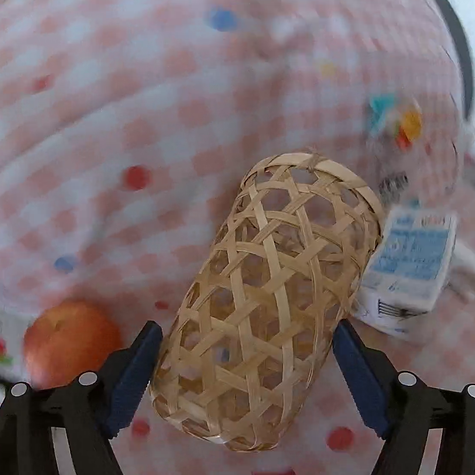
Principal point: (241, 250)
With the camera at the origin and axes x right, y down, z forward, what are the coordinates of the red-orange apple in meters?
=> (-0.114, 0.055, 0.140)
